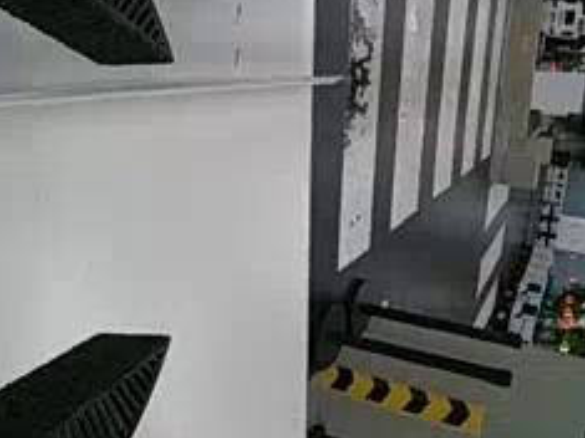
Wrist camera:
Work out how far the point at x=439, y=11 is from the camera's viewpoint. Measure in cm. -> 344
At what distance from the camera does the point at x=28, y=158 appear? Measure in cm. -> 33
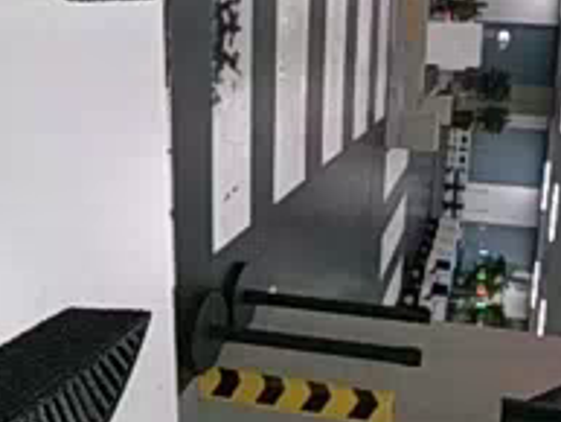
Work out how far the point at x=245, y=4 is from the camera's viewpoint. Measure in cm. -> 268
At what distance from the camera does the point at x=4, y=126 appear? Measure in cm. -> 45
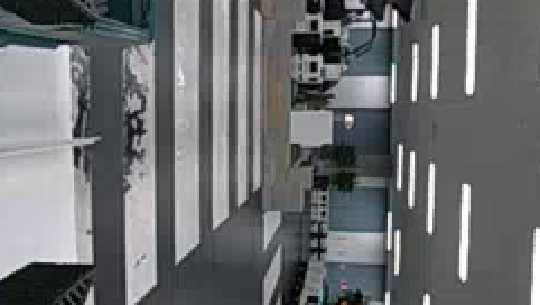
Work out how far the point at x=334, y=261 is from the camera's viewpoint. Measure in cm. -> 1461
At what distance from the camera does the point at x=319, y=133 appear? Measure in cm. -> 897
